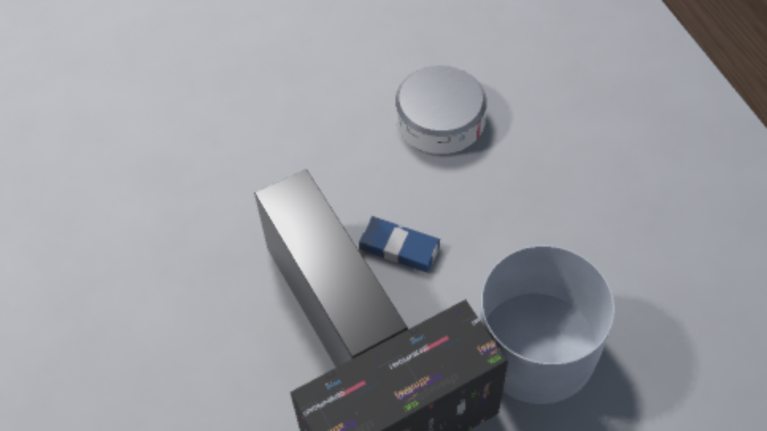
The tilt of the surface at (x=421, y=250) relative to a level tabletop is 0°.
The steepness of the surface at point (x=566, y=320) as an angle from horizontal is 0°.
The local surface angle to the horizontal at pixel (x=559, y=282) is 88°.
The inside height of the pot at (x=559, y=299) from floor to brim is 7 cm.
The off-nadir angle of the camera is 33°.
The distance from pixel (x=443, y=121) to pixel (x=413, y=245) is 12 cm.
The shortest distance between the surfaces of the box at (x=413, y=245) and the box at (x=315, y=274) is 2 cm.
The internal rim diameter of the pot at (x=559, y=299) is 10 cm.
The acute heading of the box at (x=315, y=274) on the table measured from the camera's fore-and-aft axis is 27°.
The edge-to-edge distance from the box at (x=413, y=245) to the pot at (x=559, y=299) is 6 cm.
